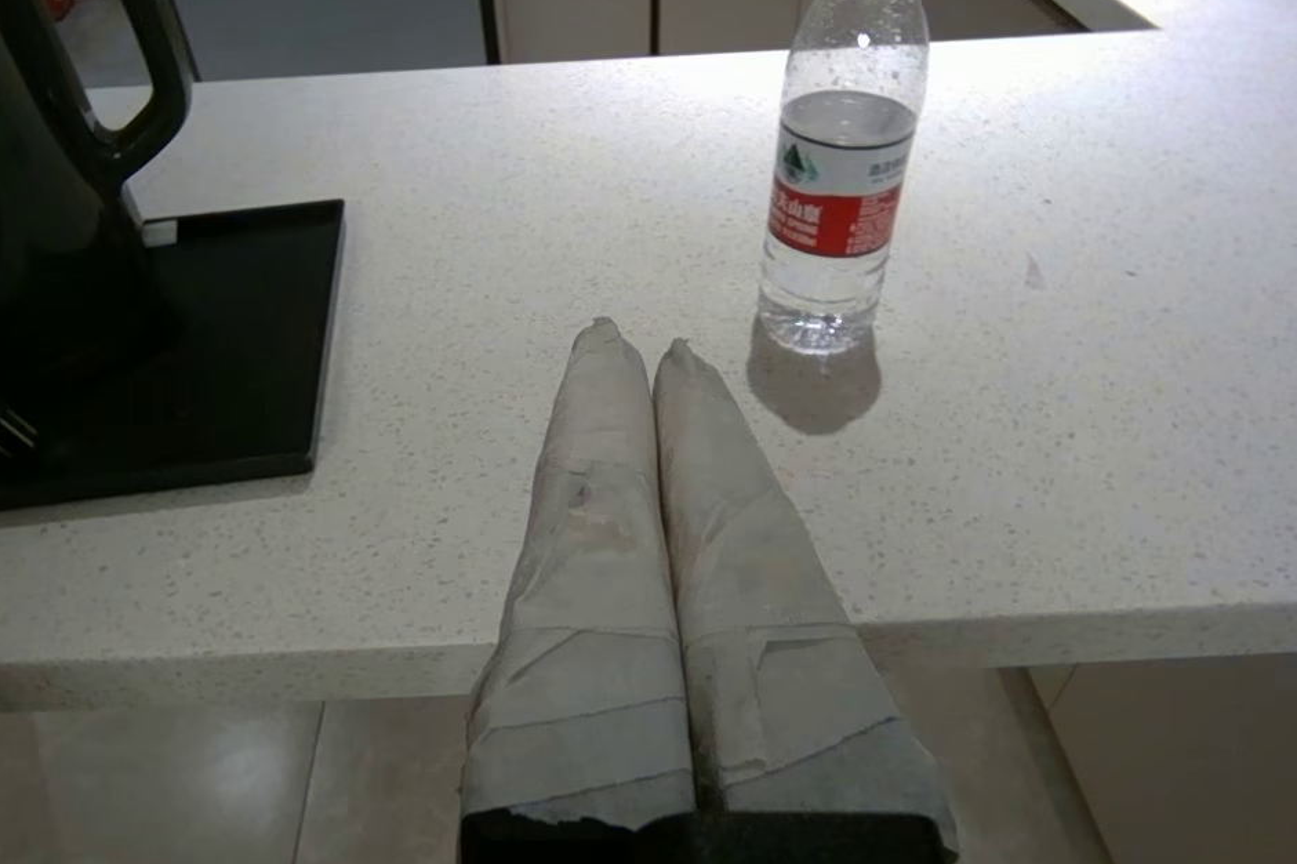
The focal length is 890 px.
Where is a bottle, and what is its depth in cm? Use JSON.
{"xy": [839, 174], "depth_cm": 39.6}
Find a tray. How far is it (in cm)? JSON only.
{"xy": [239, 340], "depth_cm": 49.2}
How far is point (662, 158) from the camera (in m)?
0.621
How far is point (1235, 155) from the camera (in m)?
0.586
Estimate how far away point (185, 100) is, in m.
0.449
